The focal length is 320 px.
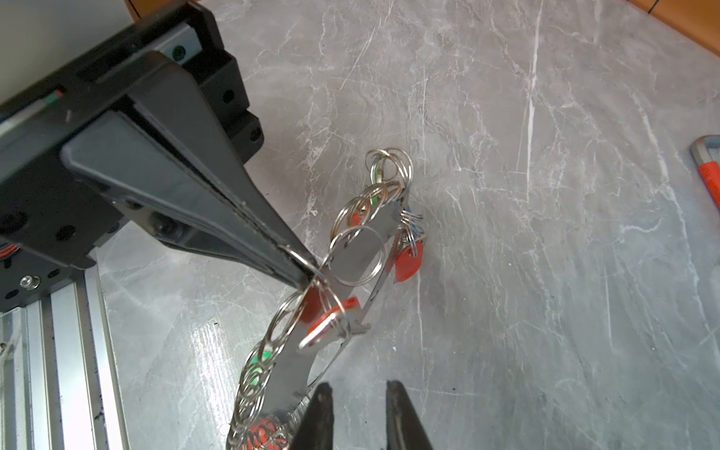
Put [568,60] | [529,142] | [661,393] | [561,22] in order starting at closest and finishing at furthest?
[661,393] < [529,142] < [568,60] < [561,22]

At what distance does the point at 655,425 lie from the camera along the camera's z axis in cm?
22.9

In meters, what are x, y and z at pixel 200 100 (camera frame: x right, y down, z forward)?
(-0.055, -0.040, 0.108)

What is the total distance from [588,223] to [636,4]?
39.0cm

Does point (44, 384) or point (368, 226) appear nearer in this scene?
point (368, 226)

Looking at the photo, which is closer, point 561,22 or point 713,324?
point 713,324

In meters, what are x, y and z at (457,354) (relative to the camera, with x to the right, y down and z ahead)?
(0.076, 0.094, 0.252)

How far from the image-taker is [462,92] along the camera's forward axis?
14.51 inches

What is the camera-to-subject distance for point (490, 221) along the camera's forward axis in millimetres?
298

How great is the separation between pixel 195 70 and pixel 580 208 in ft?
1.075

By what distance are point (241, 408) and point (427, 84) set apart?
35.8 centimetres

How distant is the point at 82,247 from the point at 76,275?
226 mm

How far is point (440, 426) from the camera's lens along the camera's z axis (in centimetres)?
23.2

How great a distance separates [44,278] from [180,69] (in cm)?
29.3

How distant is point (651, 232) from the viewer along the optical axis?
28.9 cm

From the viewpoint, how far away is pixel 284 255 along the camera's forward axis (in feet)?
0.354

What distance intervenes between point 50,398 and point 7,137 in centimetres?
26.0

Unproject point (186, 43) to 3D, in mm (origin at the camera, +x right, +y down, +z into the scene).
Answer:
(-70, -68, 125)

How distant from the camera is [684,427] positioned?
8.95 inches

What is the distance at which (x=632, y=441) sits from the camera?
0.739ft

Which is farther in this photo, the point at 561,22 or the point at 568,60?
the point at 561,22

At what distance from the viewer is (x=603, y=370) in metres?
0.244

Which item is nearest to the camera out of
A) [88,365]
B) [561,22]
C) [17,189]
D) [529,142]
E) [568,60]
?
[17,189]
